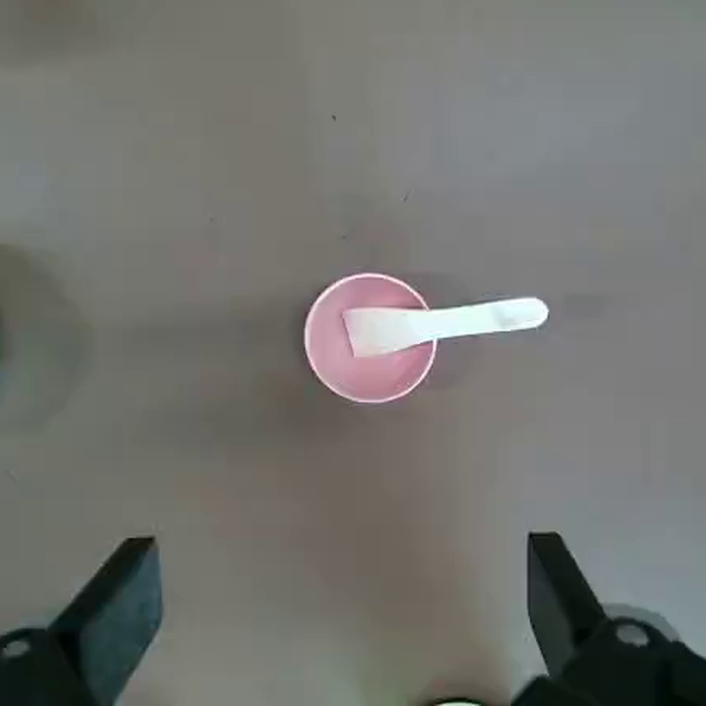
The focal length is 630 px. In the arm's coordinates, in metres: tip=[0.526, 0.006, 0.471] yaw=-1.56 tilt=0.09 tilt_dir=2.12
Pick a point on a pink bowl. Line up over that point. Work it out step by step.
Pink bowl: pixel (378, 378)
Spot straight below the gripper: (410, 305)
Error right in the image ≈ -0.031 m
Error up in the image ≈ -0.072 m
Image right, in the arm's axes = (cos(yaw), sin(yaw)) = (cos(-1.56), sin(-1.56)) = (0.011, -1.000)
Image up, in the arm's axes = (-sin(yaw), cos(yaw)) = (1.000, 0.011)
Move = error right × image right + error up × image up = -0.031 × (0.011, -1.000) + (-0.072) × (1.000, 0.011) = (-0.072, 0.030) m
New position = tip + move = (0.526, 0.006) + (-0.072, 0.030) = (0.454, 0.036) m
Distance to move = √((-0.072)² + 0.030²) = 0.078 m
Lined up to begin with (within 0.02 m)? 0.078 ≥ 0.02, so no
